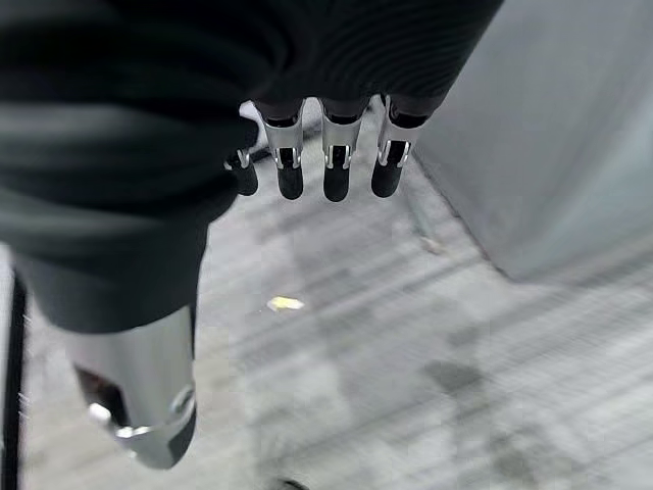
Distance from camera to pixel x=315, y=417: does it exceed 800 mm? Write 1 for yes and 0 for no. 0
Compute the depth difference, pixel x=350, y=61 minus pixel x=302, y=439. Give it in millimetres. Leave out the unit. -532
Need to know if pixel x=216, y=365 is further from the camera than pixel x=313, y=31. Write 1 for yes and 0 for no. 1
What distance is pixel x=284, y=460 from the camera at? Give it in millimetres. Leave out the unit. 596
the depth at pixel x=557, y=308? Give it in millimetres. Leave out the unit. 589
